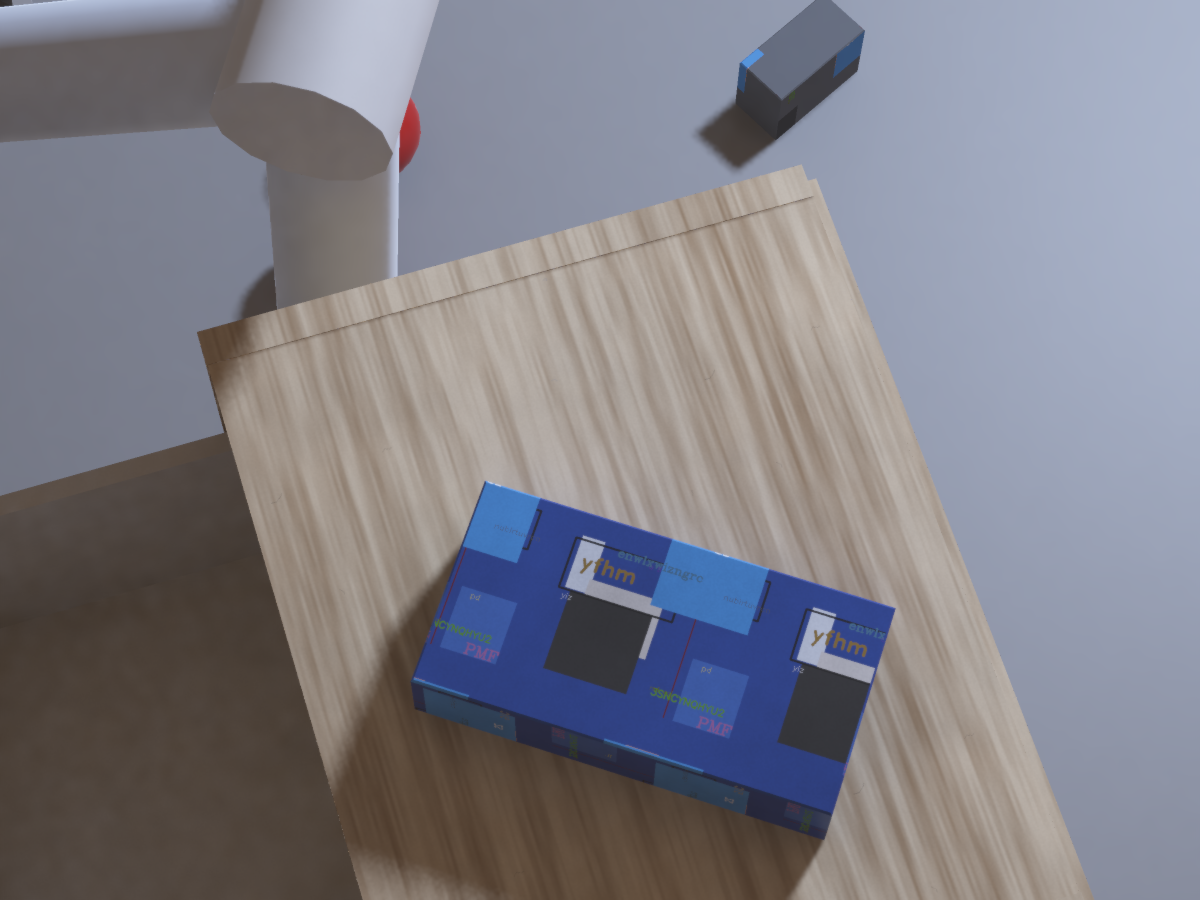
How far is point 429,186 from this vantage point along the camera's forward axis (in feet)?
6.156

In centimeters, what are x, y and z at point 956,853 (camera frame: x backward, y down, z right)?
(-103.7, 14.2, 12.5)

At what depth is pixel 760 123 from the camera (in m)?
1.892

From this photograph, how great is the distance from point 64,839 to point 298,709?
4.26 inches

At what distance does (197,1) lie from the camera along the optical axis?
109.1 cm

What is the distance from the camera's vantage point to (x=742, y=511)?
108.5 centimetres

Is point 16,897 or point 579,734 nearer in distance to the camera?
point 579,734

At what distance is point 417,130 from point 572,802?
87.4cm

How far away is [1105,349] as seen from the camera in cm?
183.9

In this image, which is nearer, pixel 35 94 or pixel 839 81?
pixel 35 94

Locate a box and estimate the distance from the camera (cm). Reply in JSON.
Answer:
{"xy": [652, 659], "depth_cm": 102.7}

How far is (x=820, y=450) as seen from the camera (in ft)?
3.591

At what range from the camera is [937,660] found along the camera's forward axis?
3.490 feet

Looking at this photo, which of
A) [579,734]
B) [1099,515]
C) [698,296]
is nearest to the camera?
[579,734]

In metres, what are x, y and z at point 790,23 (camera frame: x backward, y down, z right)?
(-1.864, -0.270, 0.121)

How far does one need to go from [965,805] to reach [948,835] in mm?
13

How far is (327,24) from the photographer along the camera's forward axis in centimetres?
105.0

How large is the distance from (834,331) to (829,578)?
99mm
